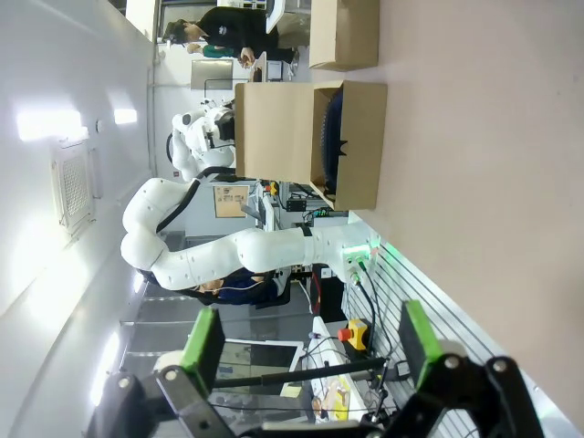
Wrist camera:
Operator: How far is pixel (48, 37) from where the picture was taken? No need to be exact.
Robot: I'd say 183 cm.
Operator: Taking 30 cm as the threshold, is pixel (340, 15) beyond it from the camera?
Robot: yes
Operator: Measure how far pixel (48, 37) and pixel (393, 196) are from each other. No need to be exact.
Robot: Close to 291 cm.
